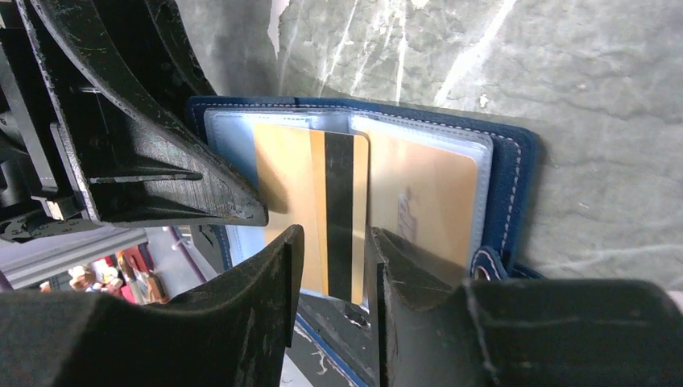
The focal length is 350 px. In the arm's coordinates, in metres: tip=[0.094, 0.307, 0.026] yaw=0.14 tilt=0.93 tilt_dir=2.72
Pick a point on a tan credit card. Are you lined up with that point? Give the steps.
Tan credit card: at (312, 161)
Where the gripper would land if lowered vertically: (349, 229)
Error right in the picture ≈ -0.017 m
Error up in the picture ≈ 0.029 m
Picture right, in the arm's axes = (cos(yaw), sin(yaw)) = (cos(0.14), sin(0.14)) = (0.990, 0.140)
Picture up, in the arm's axes = (-sin(yaw), cos(yaw)) = (-0.140, 0.990)
Move = error right · picture right + error up · picture up = -0.017 · (0.990, 0.140) + 0.029 · (-0.140, 0.990) = (-0.021, 0.026) m
New position = tip + move = (0.094, 0.307) + (-0.021, 0.026) = (0.073, 0.333) m
Length of the move = √((-0.021)² + 0.026²) = 0.033 m
Lined up (within 0.02 m)? 0.033 ≥ 0.02, so no
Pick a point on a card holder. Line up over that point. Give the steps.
Card holder: at (494, 265)
Where the gripper would land if lowered vertically: (349, 229)
Error right in the picture ≈ 0.062 m
Error up in the picture ≈ 0.012 m, after correcting for the viewing angle (in raw pixels, the point is below the landing spot)
Picture right, in the arm's axes = (cos(yaw), sin(yaw)) = (cos(0.14), sin(0.14)) = (0.990, 0.140)
Picture up, in the arm's axes = (-sin(yaw), cos(yaw)) = (-0.140, 0.990)
Move = error right · picture right + error up · picture up = 0.062 · (0.990, 0.140) + 0.012 · (-0.140, 0.990) = (0.060, 0.021) m
New position = tip + move = (0.094, 0.307) + (0.060, 0.021) = (0.154, 0.328) m
Length of the move = √(0.060² + 0.021²) = 0.064 m
Already lined up (within 0.02 m)? 0.064 ≥ 0.02, so no
